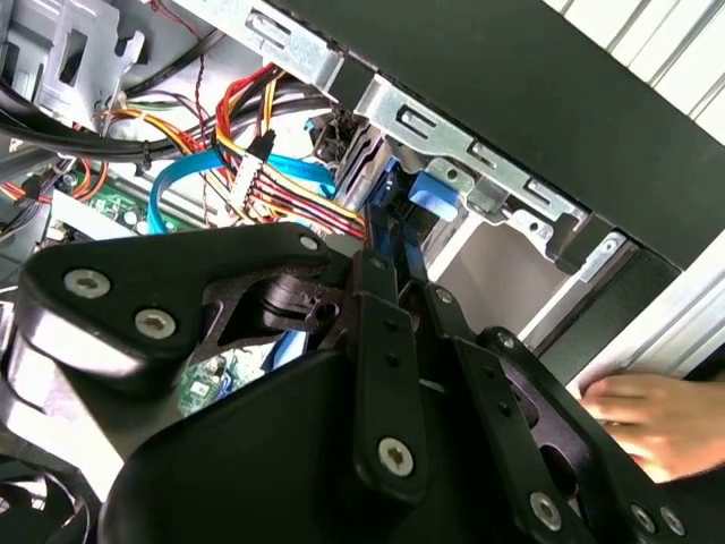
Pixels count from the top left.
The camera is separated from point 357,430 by 66 mm.
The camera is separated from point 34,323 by 65 mm.
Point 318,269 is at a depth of 110 mm.
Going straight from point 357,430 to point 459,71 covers 98 mm.
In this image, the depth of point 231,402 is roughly 69 mm.
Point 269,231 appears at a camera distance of 107 mm.
